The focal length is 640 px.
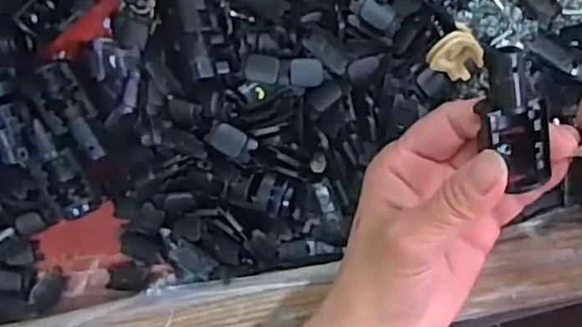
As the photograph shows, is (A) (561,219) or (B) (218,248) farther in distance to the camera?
(B) (218,248)

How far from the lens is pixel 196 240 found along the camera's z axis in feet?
1.148

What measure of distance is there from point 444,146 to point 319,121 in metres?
0.075

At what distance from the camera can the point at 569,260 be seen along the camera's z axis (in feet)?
1.005

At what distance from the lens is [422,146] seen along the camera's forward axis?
0.262 metres

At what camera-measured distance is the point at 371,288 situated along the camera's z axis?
25.1 centimetres

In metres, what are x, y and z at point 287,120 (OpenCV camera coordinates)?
(-0.001, -0.021, 0.321)

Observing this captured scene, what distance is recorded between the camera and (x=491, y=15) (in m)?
0.308

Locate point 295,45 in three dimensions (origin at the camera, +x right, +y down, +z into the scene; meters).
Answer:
(0.004, -0.057, 0.319)

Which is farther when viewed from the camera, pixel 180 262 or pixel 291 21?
pixel 180 262

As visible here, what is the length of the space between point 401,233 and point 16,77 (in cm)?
21.9

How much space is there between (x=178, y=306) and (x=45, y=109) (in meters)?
0.122

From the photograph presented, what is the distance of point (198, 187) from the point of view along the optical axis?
13.98 inches

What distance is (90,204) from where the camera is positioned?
35.6cm

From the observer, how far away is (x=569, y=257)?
1.003ft

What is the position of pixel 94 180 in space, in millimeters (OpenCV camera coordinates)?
(-101, 9, 360)

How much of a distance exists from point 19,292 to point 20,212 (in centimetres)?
4.6

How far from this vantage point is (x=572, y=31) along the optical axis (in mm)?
299

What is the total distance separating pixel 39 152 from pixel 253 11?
0.440 feet
